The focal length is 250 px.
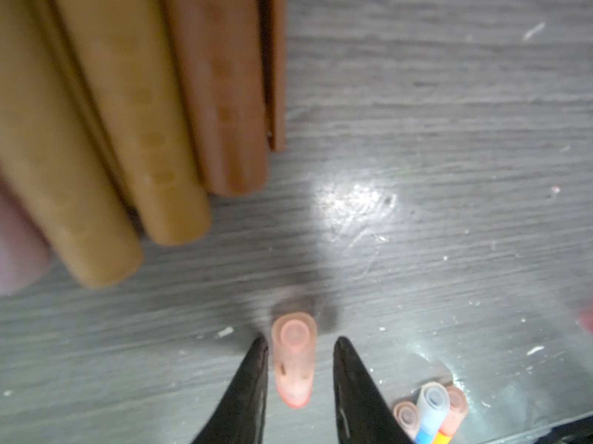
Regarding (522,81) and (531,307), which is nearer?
(522,81)

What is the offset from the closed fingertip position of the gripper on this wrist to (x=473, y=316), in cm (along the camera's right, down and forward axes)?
(8.2, -0.6, 2.0)

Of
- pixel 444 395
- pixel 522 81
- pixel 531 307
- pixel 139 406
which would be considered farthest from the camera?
pixel 444 395

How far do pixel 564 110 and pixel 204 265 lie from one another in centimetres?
10.4

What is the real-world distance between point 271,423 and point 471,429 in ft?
0.702

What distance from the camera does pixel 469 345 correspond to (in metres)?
0.133

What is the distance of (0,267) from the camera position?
44 millimetres

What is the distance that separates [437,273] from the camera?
93 millimetres

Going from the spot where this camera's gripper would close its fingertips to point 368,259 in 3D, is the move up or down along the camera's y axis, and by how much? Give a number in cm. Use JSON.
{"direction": "up", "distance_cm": 3.6}

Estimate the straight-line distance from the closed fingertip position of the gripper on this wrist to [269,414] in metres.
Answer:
0.058

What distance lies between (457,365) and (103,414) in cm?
17.3

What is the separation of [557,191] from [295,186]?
0.291 feet

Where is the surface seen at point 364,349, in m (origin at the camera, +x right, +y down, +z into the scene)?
(0.030, 0.053, 0.113)

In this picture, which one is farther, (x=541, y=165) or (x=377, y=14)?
(x=541, y=165)

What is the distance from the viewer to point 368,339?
0.109 metres

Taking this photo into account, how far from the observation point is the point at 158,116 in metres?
0.037

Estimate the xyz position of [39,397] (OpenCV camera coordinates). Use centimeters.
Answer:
(-8.8, 5.6, 8.7)

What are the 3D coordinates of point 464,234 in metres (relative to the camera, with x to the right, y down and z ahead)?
(0.057, 0.004, 0.084)

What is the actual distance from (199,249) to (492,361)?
18.2 centimetres

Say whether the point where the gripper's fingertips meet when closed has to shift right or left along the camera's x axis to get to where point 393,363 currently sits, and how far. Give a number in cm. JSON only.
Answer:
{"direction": "right", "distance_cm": 4.9}

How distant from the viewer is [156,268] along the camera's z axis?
6.7 centimetres

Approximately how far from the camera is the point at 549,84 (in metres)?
0.060

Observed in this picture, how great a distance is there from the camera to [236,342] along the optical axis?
0.092 meters

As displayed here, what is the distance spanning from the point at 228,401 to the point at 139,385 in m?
0.052

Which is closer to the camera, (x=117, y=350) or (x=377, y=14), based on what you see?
(x=377, y=14)

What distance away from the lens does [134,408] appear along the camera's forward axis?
102 mm

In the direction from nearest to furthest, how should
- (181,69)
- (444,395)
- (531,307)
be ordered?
1. (181,69)
2. (531,307)
3. (444,395)
